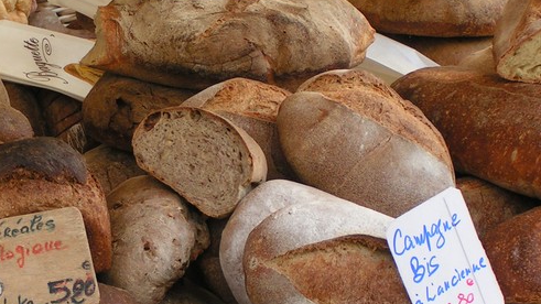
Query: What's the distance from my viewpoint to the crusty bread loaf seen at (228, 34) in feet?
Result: 5.1 ft.
